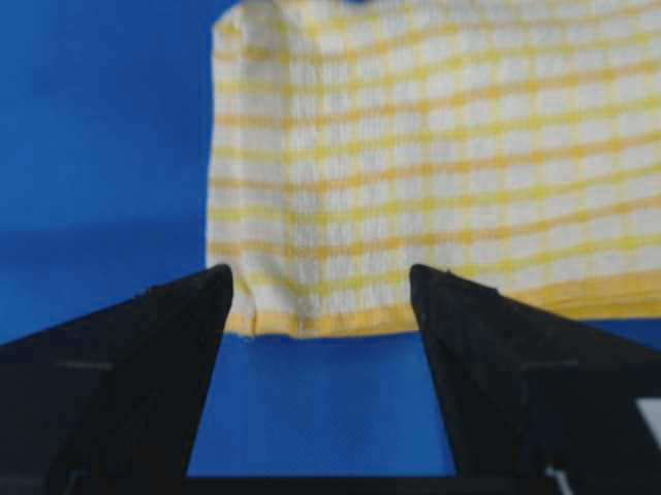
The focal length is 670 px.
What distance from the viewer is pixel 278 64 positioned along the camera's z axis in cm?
28.3

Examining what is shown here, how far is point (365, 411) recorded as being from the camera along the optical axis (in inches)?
9.45

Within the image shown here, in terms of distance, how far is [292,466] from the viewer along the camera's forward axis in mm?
239

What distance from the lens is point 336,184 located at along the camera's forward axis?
0.866 ft

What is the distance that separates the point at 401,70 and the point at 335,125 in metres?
0.034

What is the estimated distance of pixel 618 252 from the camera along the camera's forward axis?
0.772 feet

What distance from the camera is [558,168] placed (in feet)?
0.824

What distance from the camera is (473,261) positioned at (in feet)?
0.806

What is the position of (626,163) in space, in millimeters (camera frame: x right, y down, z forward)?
(110, -34, 245)

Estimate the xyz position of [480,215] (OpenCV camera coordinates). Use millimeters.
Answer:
(58, -16, 251)

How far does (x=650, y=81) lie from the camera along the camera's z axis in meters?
0.252

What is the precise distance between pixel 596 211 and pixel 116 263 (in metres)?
0.187

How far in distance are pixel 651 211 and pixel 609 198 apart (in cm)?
1.4

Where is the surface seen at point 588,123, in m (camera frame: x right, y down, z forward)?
(0.099, -0.051, 0.253)

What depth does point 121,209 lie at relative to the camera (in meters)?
0.284

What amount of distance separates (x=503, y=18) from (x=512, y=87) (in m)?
0.033

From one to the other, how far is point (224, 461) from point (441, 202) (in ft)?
0.409

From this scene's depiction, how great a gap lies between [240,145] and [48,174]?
0.094 m
